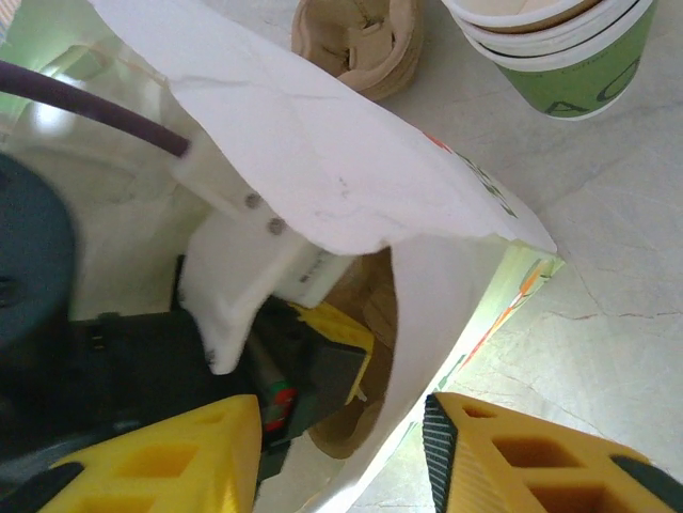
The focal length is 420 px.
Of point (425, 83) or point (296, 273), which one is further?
point (425, 83)

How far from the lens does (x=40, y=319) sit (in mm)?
76

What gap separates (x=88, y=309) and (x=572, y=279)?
269 millimetres

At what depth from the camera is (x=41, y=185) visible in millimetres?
92

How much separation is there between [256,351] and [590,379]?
0.212m

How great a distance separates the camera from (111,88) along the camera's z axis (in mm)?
142

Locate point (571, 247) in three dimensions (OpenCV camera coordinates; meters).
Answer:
(0.150, -0.007, 0.266)

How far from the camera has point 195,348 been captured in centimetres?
15.7

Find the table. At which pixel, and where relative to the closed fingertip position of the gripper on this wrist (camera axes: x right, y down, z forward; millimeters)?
(608, 257), offset (165, -36, 161)

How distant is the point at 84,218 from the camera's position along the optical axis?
0.164 metres

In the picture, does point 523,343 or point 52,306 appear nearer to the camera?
point 52,306

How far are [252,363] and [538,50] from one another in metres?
0.174

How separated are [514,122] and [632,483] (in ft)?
0.924

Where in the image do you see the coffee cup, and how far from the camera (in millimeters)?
(576,70), 196 millimeters

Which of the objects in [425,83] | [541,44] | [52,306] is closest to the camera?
[52,306]

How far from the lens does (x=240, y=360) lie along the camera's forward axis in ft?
0.517

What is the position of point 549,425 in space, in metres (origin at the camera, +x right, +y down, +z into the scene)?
(0.037, 0.029, 0.072)

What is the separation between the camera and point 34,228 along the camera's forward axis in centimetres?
8.4

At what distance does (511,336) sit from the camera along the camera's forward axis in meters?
0.282

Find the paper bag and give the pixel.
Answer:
(352, 182)
